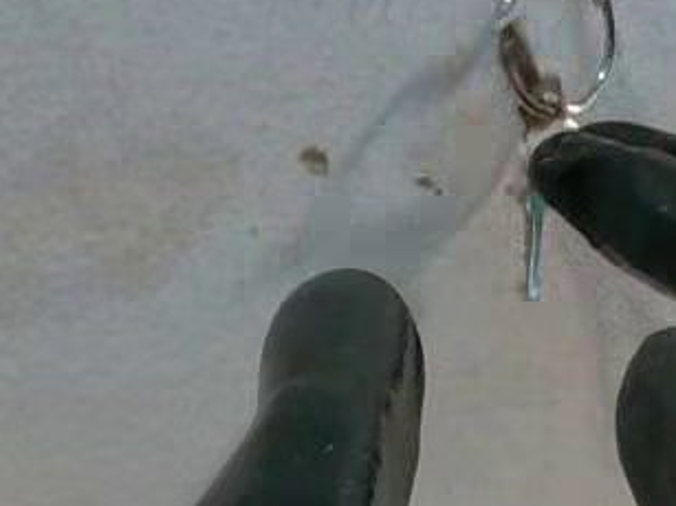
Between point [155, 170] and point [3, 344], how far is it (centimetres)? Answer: ~5.8 cm
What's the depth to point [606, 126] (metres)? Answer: I'd say 0.237 m.
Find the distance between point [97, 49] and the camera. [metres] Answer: I'd estimate 0.220 m.
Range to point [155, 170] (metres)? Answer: I'd say 0.233 m.
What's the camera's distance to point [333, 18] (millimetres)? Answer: Looks like 233 mm.
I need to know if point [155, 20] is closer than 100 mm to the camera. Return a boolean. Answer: false
